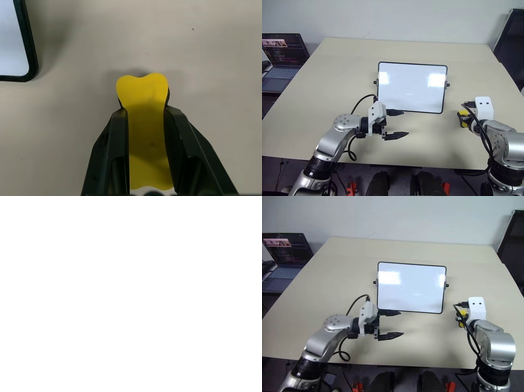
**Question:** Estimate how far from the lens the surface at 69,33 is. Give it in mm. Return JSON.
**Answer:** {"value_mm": 103}

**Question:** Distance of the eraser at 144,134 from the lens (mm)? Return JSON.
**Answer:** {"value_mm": 90}

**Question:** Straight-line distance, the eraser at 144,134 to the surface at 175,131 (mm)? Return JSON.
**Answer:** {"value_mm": 24}

